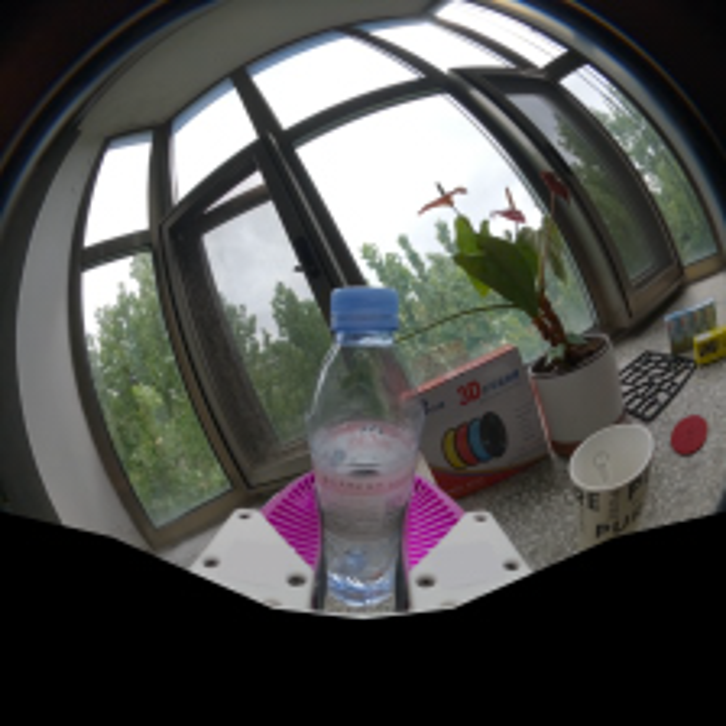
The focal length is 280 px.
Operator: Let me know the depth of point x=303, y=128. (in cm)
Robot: 75.5 centimetres.
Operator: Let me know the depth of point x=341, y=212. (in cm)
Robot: 79.0 centimetres.
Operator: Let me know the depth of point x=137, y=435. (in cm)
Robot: 69.3 centimetres.
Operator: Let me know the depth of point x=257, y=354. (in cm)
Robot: 83.1 centimetres.
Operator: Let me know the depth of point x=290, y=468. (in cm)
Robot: 77.6 centimetres.
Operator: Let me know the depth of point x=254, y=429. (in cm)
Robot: 86.1 centimetres.
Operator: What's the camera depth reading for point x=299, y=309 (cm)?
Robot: 79.0 centimetres.
